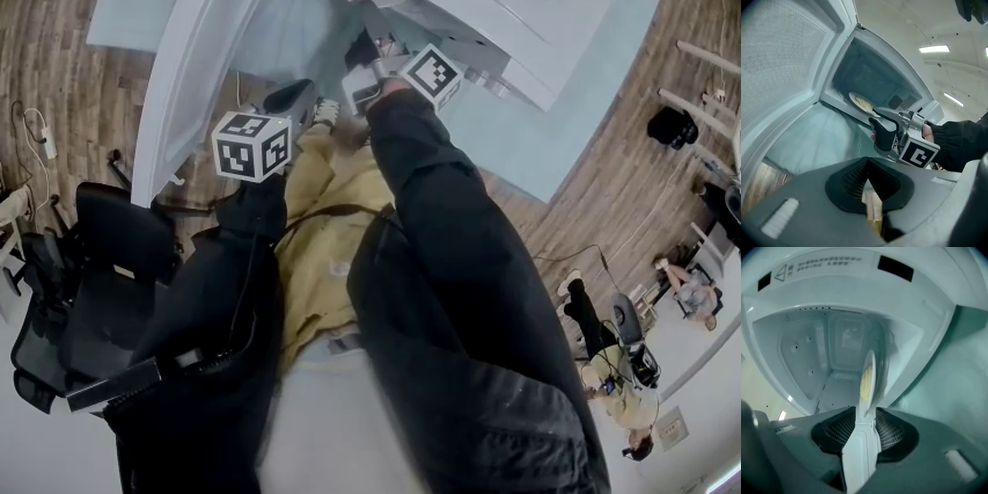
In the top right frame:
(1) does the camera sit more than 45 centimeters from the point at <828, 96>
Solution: Nope.
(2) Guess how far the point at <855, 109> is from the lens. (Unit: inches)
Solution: About 10.0 inches.
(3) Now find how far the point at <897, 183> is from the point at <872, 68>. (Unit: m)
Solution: Best guess: 0.477 meters.
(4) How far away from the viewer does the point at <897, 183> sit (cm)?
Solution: I'd estimate 4.7 centimeters.
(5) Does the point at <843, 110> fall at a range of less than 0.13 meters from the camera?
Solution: Nope.
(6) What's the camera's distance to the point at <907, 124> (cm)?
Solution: 16.2 centimeters or so.
